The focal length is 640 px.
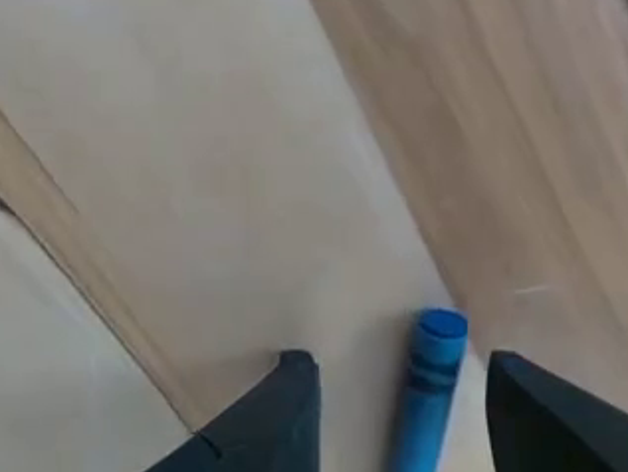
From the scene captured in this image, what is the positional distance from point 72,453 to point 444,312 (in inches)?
2.76

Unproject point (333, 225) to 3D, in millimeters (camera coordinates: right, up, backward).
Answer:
(3, 2, -102)

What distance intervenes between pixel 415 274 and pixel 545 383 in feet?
0.09

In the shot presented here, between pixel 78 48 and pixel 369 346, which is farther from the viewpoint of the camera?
pixel 369 346

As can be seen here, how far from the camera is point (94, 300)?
0.339 ft

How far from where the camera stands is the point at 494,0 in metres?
0.09

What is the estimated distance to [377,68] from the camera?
9.3cm

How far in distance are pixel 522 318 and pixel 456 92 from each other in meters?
0.04

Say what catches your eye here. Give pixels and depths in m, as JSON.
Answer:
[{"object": "blue crayon", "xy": [413, 457], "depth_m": 0.115}]

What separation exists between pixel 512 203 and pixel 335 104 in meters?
0.03

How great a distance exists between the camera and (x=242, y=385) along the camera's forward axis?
0.367ft

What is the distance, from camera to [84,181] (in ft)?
0.32

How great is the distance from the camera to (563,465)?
0.07 meters

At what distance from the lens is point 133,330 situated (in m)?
0.11

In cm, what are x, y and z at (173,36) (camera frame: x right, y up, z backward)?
(-1.9, 2.7, -8.9)

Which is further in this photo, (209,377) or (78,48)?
(209,377)

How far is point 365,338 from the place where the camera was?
0.11 m
